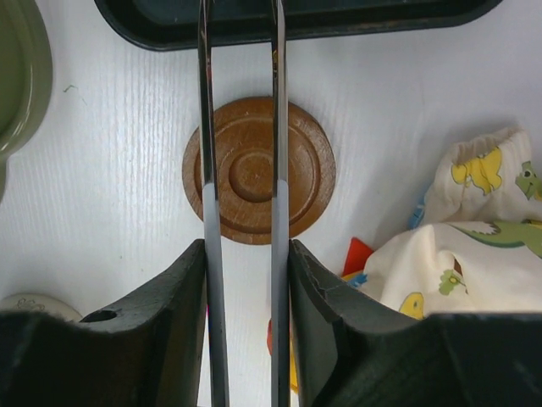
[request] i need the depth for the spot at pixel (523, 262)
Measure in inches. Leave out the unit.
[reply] 8.0
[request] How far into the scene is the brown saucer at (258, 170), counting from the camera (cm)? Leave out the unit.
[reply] 26.4
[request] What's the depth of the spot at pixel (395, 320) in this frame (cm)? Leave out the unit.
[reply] 7.2
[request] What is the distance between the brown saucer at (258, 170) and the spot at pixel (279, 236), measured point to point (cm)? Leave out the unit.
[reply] 13.8
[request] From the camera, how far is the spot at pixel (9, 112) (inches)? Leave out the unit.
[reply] 9.6
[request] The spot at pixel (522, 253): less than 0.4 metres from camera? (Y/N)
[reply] Y.
